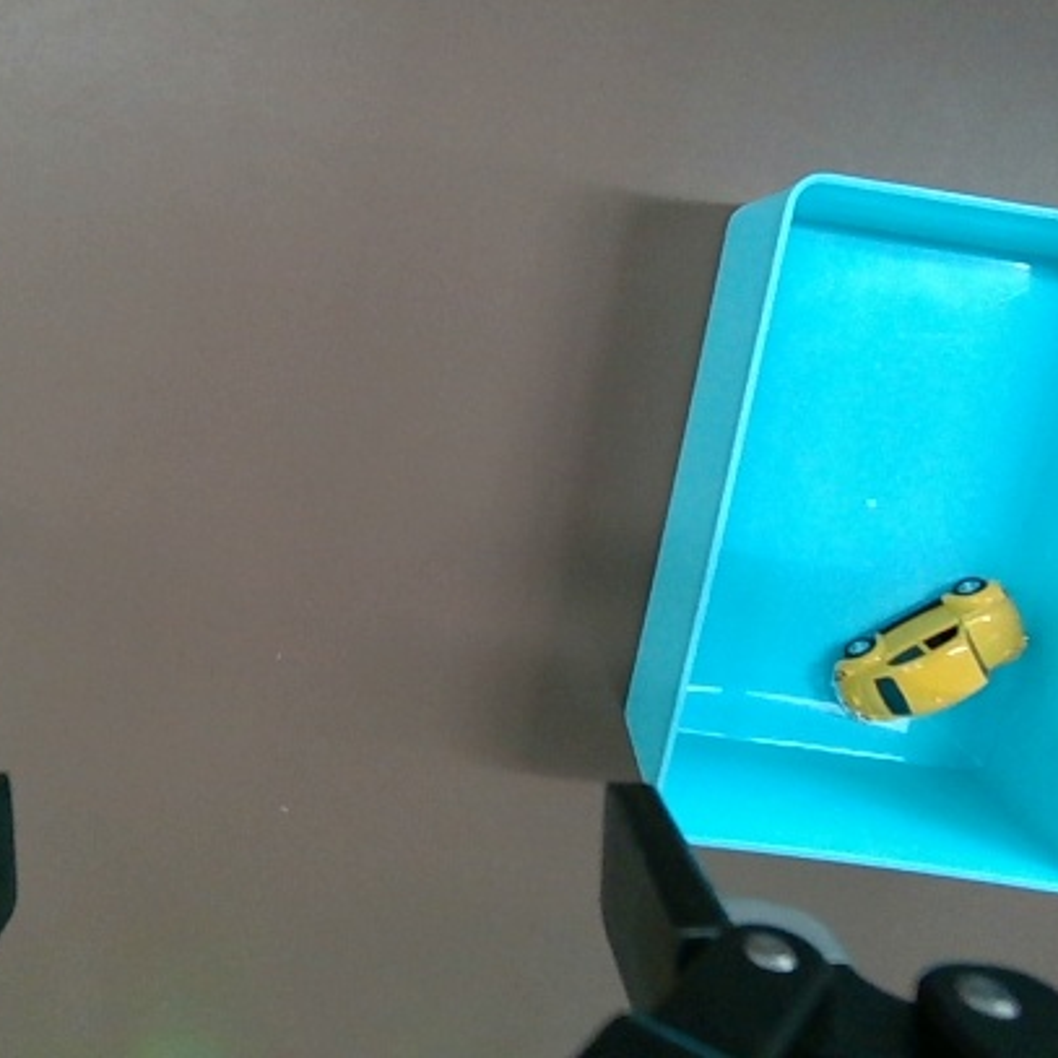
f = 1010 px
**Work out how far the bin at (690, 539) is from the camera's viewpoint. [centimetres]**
49.6 centimetres

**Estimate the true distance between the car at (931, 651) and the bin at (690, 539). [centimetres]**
15.9 centimetres

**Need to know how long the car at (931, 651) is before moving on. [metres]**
0.102 metres

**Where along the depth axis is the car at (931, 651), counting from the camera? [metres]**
0.533 metres

